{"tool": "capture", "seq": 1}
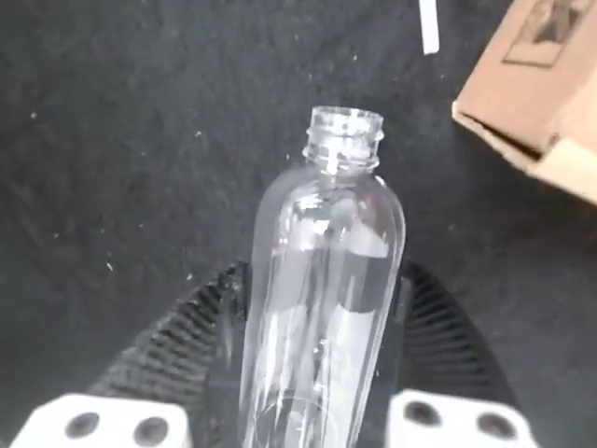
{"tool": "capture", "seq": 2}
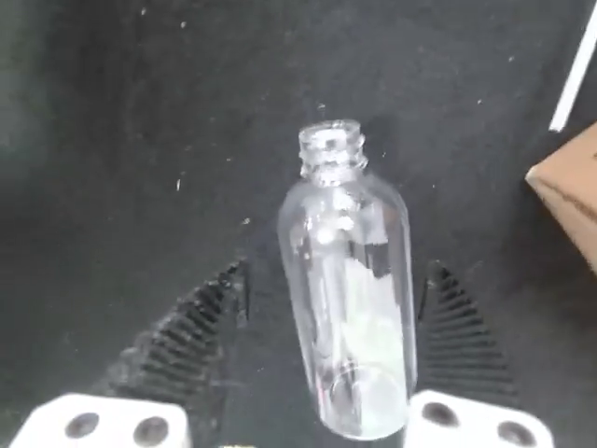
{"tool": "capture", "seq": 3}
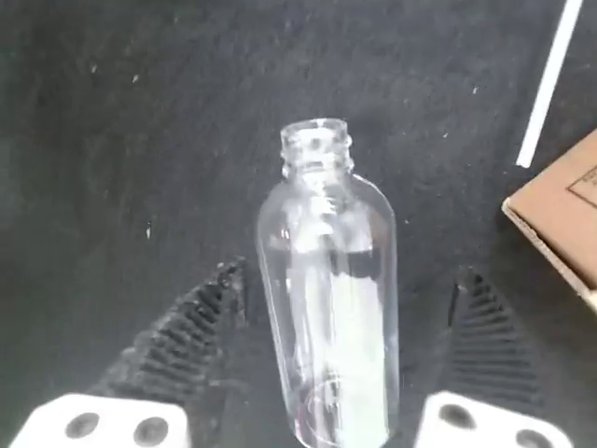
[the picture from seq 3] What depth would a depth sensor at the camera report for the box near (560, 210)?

~4.7 inches

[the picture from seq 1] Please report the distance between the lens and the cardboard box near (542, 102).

~3.0 inches

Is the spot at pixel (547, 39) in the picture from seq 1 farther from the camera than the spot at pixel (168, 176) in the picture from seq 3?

No

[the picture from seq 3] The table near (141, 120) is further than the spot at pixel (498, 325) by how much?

~1.7 inches

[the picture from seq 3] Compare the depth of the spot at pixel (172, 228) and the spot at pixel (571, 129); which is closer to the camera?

The spot at pixel (571, 129)

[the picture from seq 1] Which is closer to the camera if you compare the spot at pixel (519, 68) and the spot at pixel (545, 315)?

The spot at pixel (519, 68)

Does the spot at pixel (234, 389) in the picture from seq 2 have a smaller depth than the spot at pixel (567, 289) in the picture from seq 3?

No

